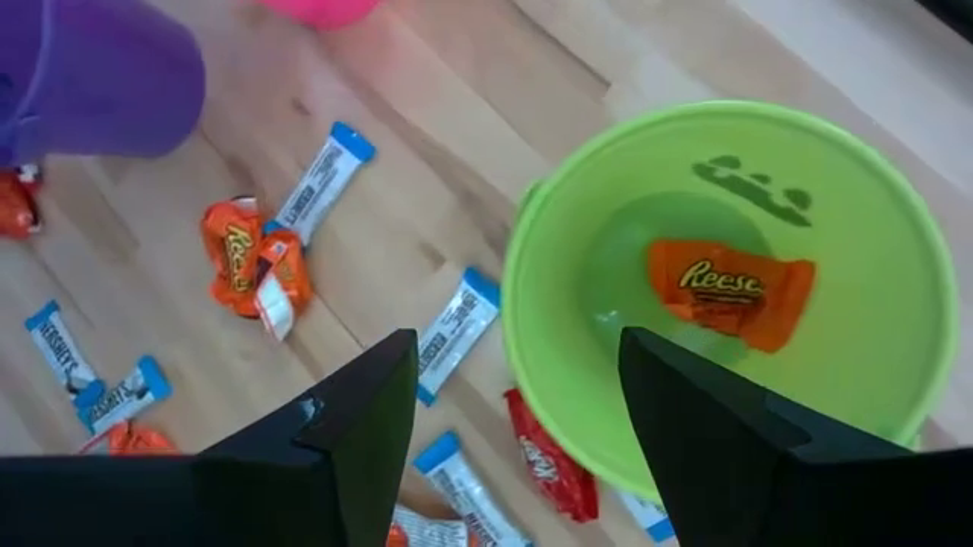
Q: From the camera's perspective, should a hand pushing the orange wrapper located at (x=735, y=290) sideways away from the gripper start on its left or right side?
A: Left.
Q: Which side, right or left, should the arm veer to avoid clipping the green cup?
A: Left.
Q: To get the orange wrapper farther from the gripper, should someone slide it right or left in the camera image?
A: Right.
